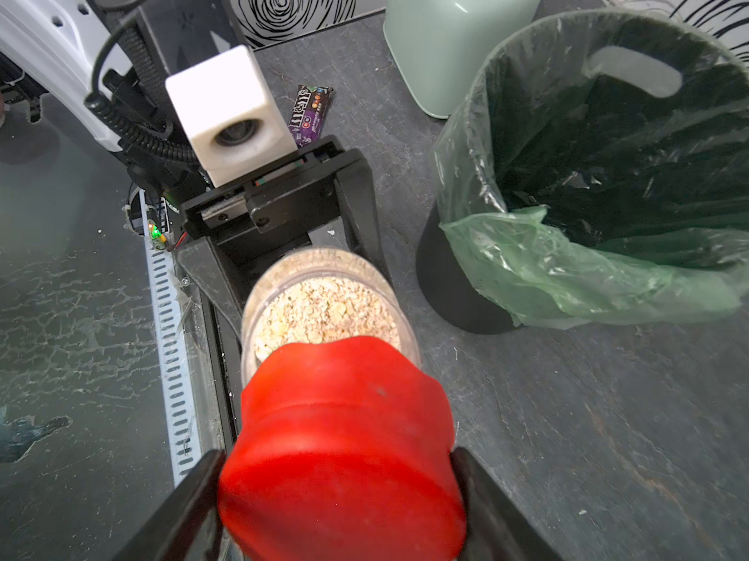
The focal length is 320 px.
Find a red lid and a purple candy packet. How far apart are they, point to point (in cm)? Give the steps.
Red lid: pixel (340, 490), depth ≈ 6.8 cm
Purple candy packet: pixel (311, 103), depth ≈ 51.7 cm
Gap across the image ≈ 31.6 cm
Depth gap = 51.7 − 6.8 = 44.9 cm
Straight-line distance = √(gap across the image² + depth gap²) = √(31.6² + 44.9²) = 54.9 cm
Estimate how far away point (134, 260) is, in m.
0.482
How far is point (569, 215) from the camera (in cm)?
35.5
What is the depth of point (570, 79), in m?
0.255
